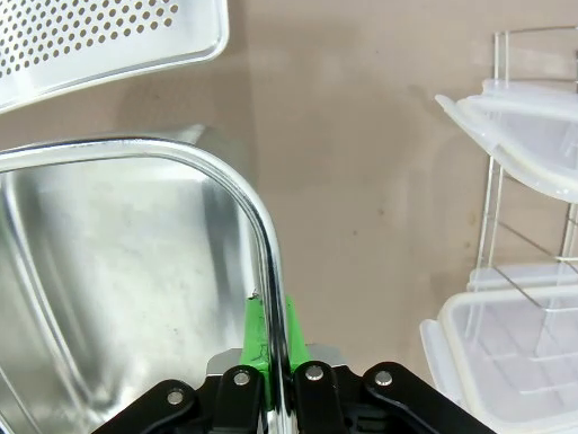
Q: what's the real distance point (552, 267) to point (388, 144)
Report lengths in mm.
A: 196
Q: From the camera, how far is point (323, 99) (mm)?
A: 293
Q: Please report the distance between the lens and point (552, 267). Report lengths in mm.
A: 320
